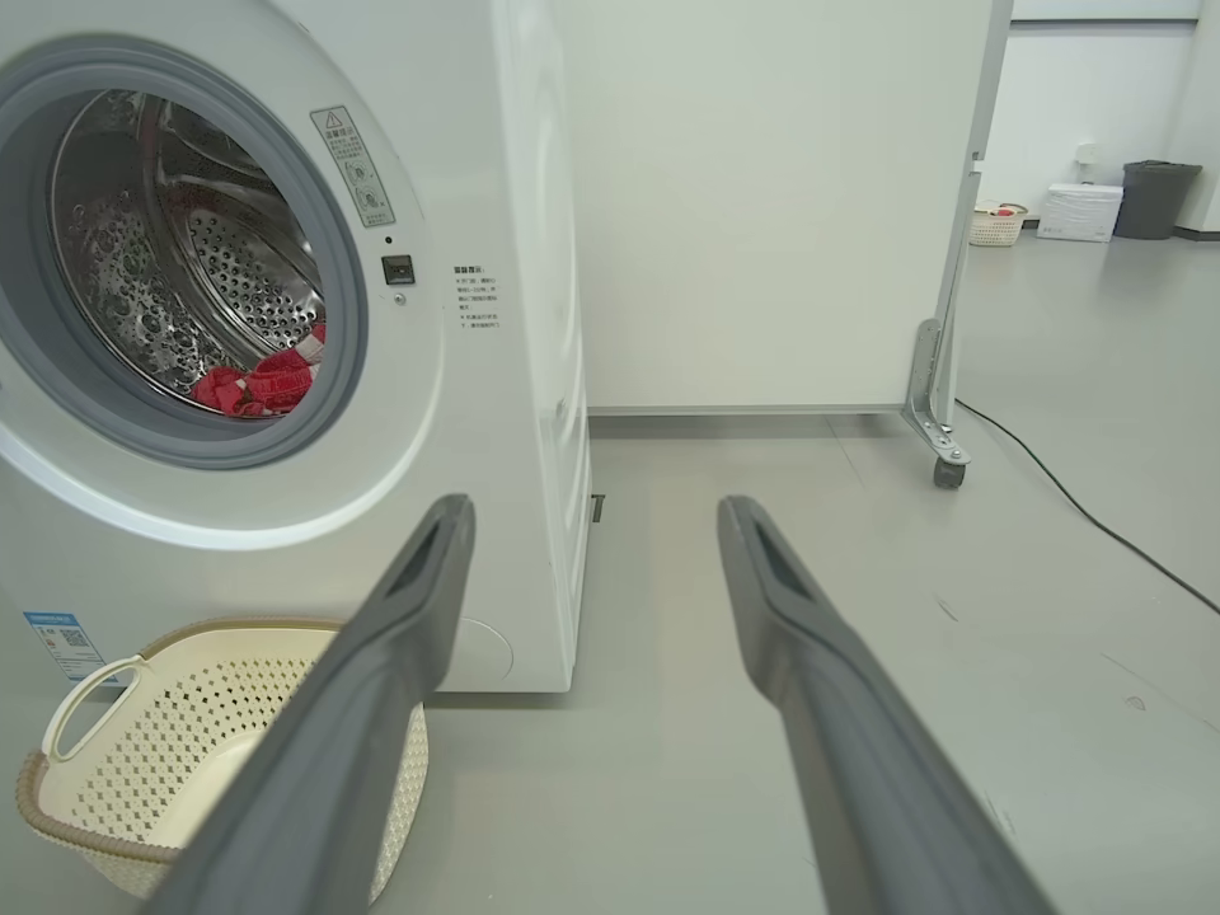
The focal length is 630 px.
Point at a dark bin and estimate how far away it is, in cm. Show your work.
Position in the image: (1155, 198)
Endpoints: (1151, 239), (1163, 161)
Apparent size = √((1163 − 1151)² + (239 − 161)²) = 79 px
Actual size ≈ 30.2 cm
Depth = focal length × actual size / apparent size = 630 × 30.2 / 79 = 240.8 cm
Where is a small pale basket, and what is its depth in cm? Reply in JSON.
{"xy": [994, 226], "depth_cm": 261.8}
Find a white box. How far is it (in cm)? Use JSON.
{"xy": [1080, 212], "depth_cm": 264.1}
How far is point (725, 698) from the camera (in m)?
0.690
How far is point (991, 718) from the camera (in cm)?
64.5
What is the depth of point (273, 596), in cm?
61.3
